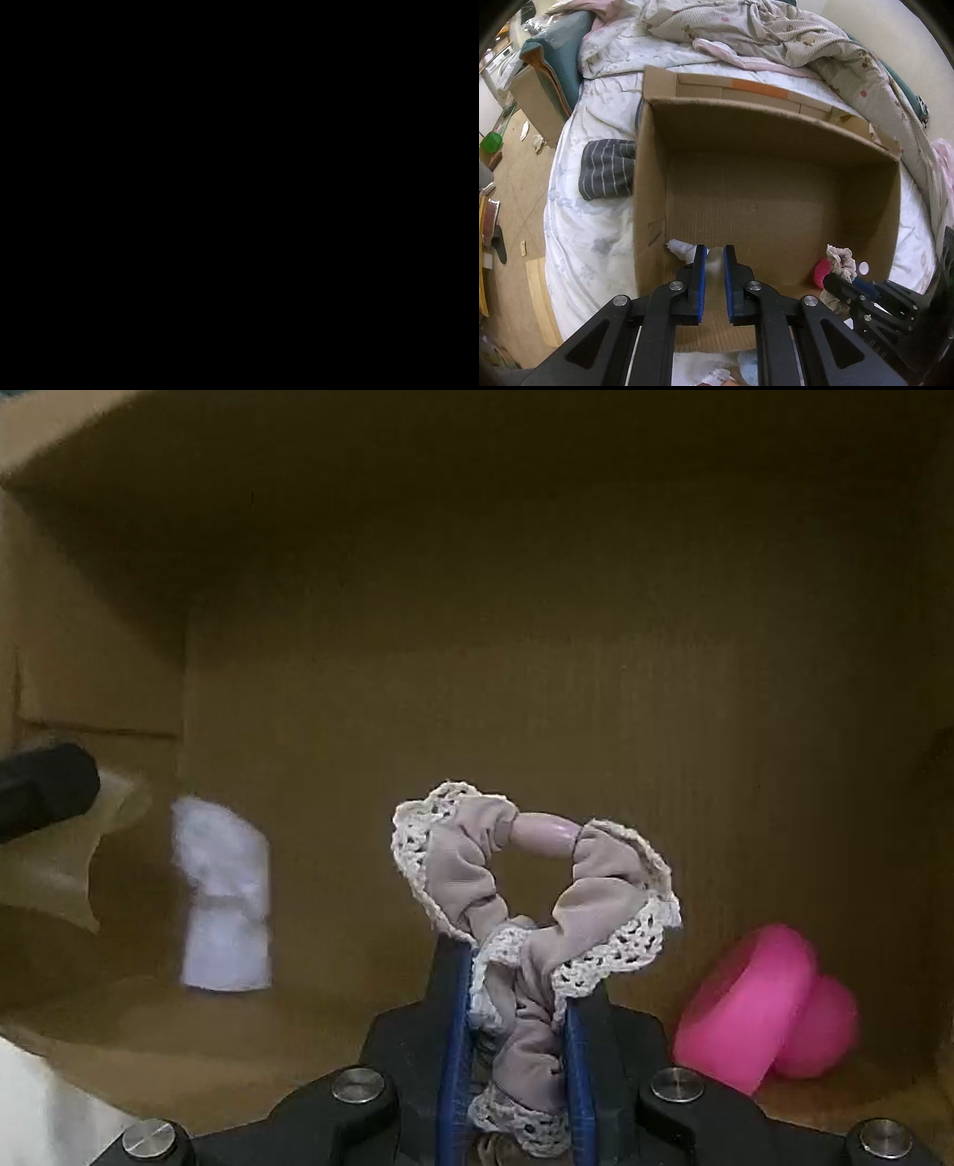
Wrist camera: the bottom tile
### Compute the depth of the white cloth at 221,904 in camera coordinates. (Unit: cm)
22.5 cm.

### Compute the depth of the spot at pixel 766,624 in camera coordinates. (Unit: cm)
17.8 cm.

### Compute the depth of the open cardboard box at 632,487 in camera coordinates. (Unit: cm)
19.3 cm.

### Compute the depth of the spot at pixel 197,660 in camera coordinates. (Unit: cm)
26.0 cm.

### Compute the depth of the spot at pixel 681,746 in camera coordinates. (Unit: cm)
18.7 cm.

